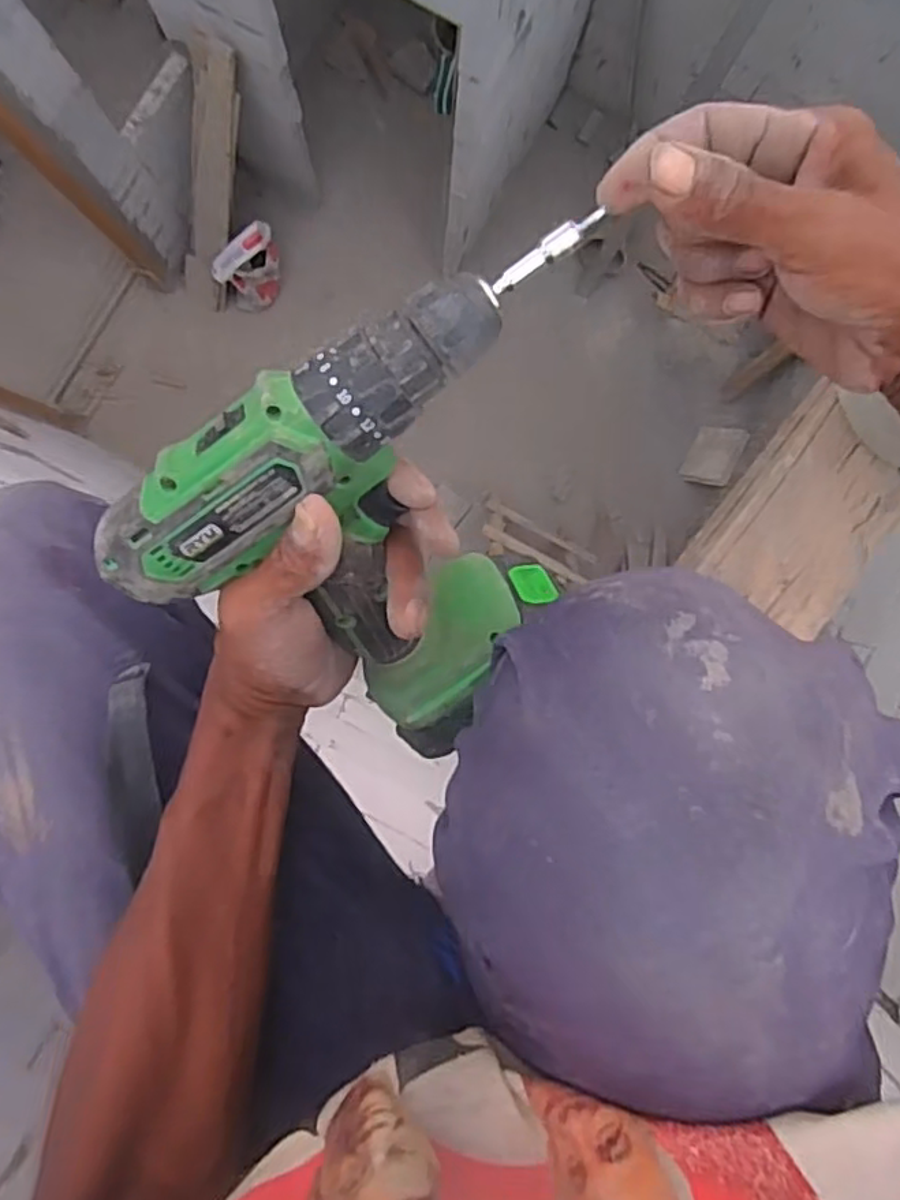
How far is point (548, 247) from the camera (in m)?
0.30
